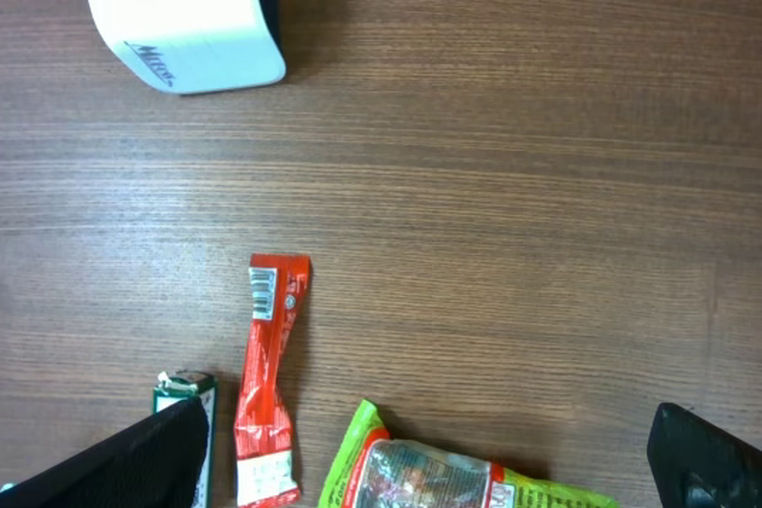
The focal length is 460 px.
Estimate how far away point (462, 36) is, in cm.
29.0
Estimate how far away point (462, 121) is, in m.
0.287
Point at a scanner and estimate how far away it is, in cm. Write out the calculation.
Pixel: (191, 40)
Endpoints: (108, 47), (280, 47)
Size in pixels = 280 - 108 = 172 px
Actual size ~ 9.0 cm
Distance from the camera = focal length * actual size / size in pixels = 460 * 9.0 / 172 = 24.1 cm
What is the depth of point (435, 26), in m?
0.292
